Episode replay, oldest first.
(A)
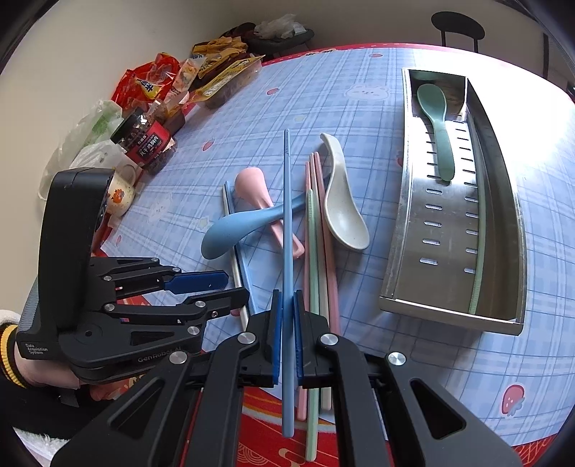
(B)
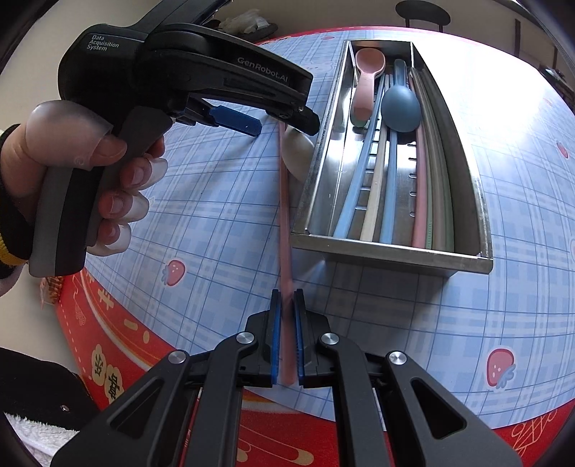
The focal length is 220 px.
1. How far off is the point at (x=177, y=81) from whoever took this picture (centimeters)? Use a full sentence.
In this image, the depth of the point at (x=177, y=81) is roughly 6.8 cm.
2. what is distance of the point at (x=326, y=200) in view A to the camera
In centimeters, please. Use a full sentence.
The estimated depth of the point at (x=326, y=200) in view A from the camera is 16.8 cm.
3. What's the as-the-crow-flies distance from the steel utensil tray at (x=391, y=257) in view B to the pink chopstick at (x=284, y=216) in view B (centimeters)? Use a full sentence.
From the steel utensil tray at (x=391, y=257) in view B to the pink chopstick at (x=284, y=216) in view B it is 8.8 cm.
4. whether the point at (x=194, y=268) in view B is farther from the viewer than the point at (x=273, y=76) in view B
yes
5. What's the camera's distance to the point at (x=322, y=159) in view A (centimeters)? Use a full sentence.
The camera sees the point at (x=322, y=159) in view A at a depth of 22.2 cm.
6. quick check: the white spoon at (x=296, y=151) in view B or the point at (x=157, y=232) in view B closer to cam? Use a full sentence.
Of the white spoon at (x=296, y=151) in view B and the point at (x=157, y=232) in view B, the lower depth value goes to the white spoon at (x=296, y=151) in view B.
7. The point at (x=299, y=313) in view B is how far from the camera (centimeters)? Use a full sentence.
The scene depth at the point at (x=299, y=313) in view B is 9.9 cm.
